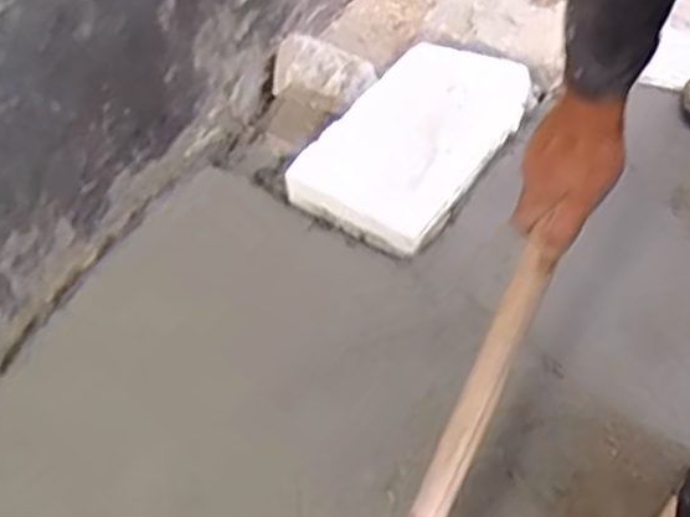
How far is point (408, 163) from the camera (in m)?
1.117
